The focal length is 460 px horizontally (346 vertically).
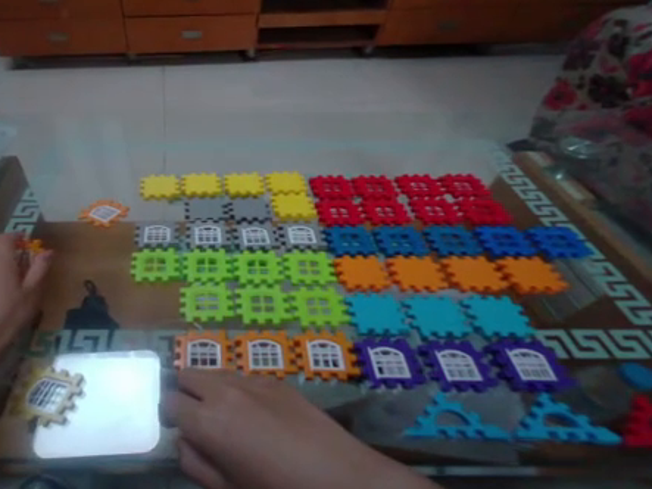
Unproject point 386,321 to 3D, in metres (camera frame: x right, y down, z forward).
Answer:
(0.051, 0.093, 0.495)

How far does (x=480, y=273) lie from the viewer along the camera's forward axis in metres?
0.563

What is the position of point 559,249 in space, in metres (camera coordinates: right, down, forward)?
(0.251, -0.001, 0.612)

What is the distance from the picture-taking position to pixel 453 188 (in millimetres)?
668

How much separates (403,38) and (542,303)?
1.562m

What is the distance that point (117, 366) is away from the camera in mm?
938

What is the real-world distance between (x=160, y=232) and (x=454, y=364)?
0.333 meters

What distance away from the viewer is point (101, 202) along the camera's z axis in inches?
21.35

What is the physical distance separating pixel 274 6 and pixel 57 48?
938 mm

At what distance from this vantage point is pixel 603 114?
1179 millimetres

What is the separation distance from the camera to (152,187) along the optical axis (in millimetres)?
571

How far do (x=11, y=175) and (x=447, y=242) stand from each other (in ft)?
2.183

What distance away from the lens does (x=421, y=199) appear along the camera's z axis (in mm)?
642

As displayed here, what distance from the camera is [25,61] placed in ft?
4.976

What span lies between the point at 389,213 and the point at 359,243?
0.264 ft

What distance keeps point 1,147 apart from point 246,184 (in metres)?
0.409

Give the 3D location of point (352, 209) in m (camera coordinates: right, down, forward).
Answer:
(0.031, -0.059, 0.606)

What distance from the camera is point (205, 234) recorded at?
0.527 meters
